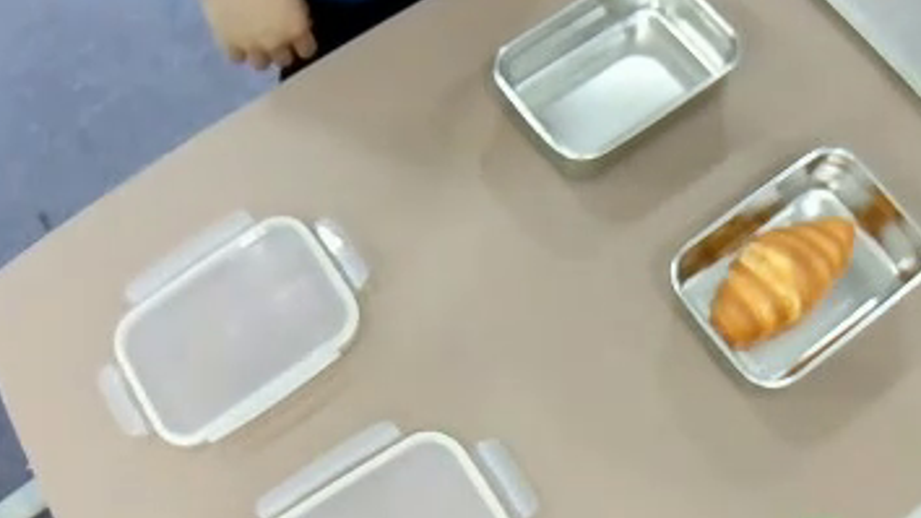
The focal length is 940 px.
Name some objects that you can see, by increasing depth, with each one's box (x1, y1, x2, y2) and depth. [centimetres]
croissant: [710, 219, 856, 349]; 67.4 cm
clear plastic lid: [114, 216, 359, 445]; 72.7 cm

